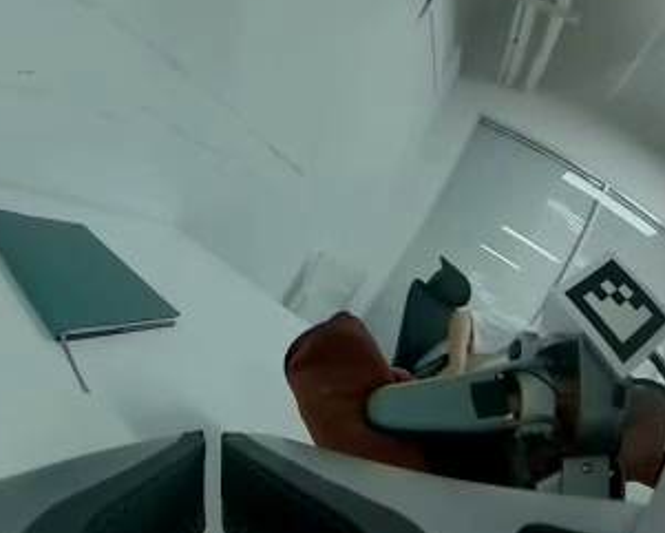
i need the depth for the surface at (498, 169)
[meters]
2.88
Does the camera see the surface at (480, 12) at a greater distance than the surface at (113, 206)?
Yes
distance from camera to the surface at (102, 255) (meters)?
0.35
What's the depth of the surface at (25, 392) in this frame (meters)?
0.14
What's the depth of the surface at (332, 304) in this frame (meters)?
2.27
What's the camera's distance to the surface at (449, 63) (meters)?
2.43
